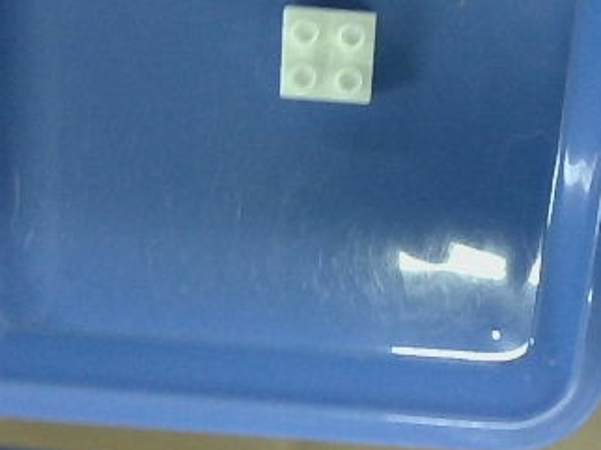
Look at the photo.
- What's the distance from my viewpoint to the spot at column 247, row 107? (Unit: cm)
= 32.9
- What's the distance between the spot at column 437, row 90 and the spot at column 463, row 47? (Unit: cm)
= 1.9
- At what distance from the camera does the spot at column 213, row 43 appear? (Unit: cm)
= 32.3
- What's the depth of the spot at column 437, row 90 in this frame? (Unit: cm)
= 31.9
